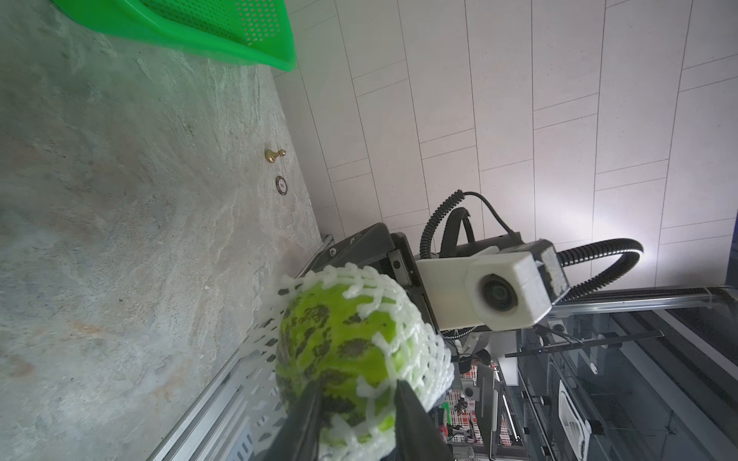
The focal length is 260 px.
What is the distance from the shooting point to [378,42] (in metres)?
0.563

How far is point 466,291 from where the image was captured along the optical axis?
0.164 m

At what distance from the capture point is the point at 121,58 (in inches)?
11.20

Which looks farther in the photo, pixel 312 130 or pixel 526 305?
pixel 312 130

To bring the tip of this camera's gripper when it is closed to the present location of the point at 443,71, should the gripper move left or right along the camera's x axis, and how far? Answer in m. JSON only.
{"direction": "right", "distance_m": 0.185}

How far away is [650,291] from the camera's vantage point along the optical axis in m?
0.609

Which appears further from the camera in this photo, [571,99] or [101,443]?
[571,99]

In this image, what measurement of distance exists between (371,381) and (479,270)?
0.292 ft

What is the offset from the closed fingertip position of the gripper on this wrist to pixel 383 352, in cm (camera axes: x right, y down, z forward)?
(0.9, -1.3, -0.1)

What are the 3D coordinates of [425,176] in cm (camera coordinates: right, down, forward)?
(17.1, -15.5, 65.5)

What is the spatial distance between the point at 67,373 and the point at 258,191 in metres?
0.329

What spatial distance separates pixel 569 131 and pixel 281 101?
66.4cm

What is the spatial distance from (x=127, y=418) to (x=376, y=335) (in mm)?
296

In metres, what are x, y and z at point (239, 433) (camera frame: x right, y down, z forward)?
(-0.165, 0.248, 0.356)

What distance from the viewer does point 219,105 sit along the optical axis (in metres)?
0.413

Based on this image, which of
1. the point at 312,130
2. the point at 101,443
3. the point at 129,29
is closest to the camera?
the point at 101,443

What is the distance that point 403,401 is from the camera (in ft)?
0.265

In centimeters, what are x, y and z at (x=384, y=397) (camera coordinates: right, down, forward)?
(0.9, 5.1, 9.1)

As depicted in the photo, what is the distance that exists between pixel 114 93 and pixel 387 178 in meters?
0.526

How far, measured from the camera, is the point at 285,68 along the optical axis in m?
0.440

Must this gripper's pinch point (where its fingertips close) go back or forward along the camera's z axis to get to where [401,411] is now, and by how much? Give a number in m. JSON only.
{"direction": "back", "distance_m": 0.018}

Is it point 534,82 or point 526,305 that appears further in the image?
point 534,82

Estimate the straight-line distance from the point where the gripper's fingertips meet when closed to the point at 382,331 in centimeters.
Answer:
2.1

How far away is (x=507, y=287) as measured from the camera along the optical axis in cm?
13.6

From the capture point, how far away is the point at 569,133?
1.793 feet

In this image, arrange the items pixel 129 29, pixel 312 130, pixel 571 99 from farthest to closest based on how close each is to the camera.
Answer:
1. pixel 312 130
2. pixel 571 99
3. pixel 129 29

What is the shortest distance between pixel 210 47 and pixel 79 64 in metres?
0.120
